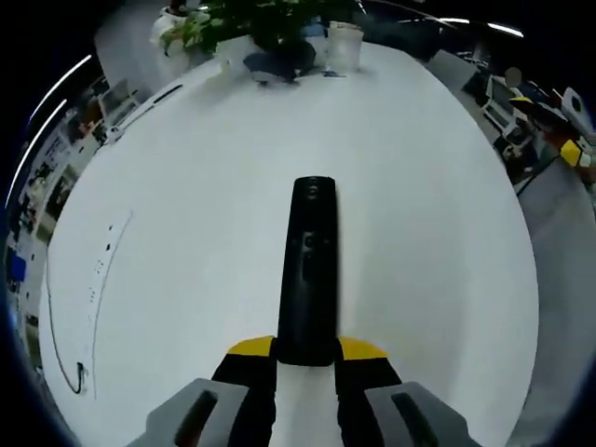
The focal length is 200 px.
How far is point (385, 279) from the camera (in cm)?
15.2
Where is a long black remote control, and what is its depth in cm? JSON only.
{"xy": [307, 326], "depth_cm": 11.0}
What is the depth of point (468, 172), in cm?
20.8
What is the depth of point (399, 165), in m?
0.21
